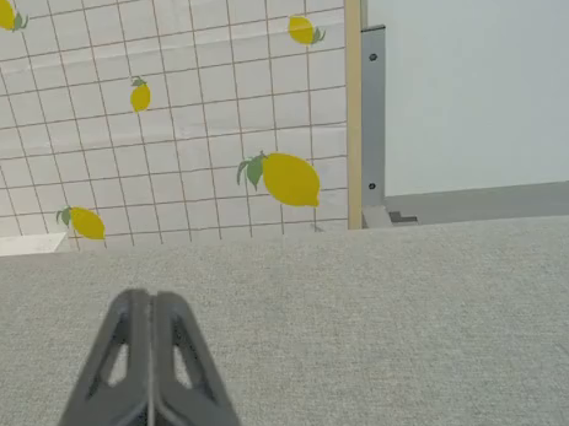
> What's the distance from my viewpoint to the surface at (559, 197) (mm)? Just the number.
1131
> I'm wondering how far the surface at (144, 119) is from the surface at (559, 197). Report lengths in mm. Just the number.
694
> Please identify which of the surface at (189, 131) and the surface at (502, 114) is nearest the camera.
surface at (189, 131)
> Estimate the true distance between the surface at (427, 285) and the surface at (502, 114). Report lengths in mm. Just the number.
774
